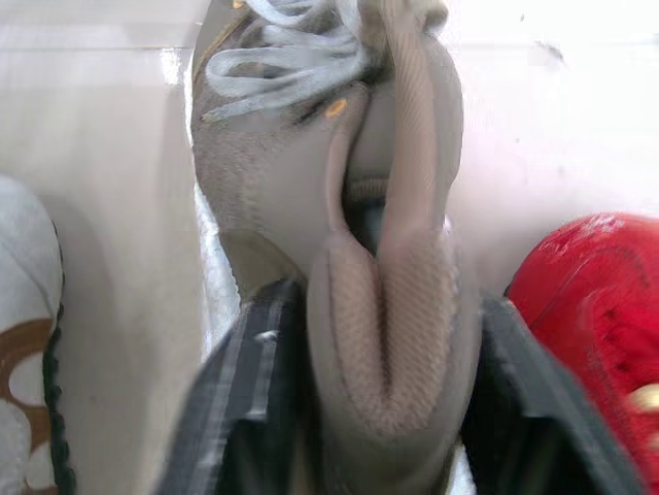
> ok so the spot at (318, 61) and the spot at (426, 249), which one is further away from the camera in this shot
the spot at (318, 61)
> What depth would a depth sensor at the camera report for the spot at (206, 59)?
11.9 cm
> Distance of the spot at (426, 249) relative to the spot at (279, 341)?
2.8 cm
